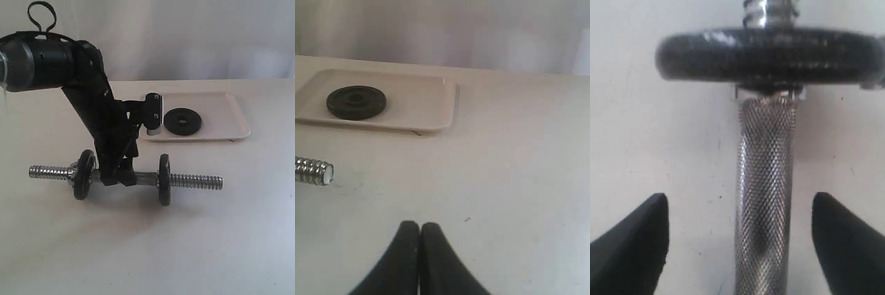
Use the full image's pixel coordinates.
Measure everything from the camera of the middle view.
Prompt: Sighting down the gripper, is the tray seen at (414, 104) within 0.03 m of that line? Format: JSON
Response: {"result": false}

Prompt: Distance the end effector must still advance to come level with the tray seen at (414, 104)? In m, please. Format: JSON
Response: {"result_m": 0.443}

